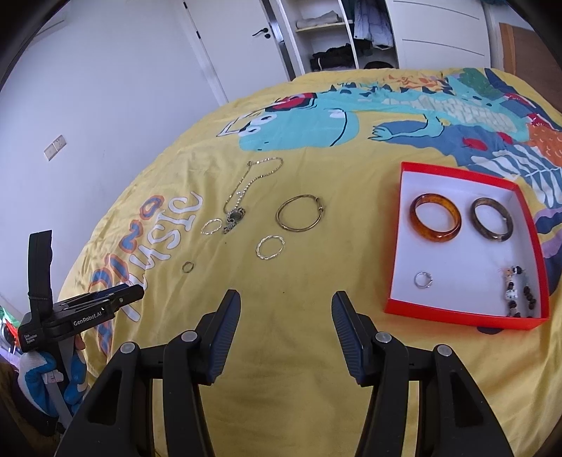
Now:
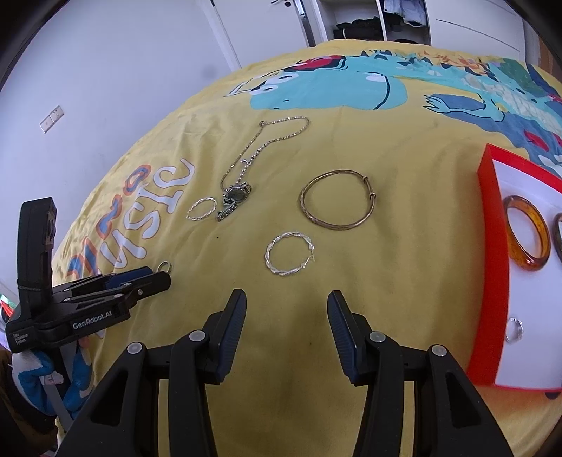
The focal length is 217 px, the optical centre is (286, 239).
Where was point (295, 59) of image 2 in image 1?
[275, 96]
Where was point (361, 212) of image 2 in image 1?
[314, 219]
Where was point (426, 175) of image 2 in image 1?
[359, 191]
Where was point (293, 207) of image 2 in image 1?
[272, 221]
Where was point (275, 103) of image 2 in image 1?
[258, 145]
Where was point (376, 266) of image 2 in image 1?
[321, 249]
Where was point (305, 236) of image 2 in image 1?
[280, 236]
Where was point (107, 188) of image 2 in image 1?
[120, 214]
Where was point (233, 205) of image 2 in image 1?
[234, 223]
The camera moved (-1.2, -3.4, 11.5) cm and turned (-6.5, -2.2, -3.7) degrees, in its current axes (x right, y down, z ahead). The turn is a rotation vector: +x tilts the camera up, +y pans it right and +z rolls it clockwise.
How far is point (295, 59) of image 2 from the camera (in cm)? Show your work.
Match in image 1: (275, 96)
Lens distortion: too large to triangulate
Depth by eye ≈ 61.2 cm
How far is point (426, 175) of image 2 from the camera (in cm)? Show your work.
Match in image 1: (359, 191)
Lens distortion: too large to triangulate
Depth by eye ≈ 16.8 cm
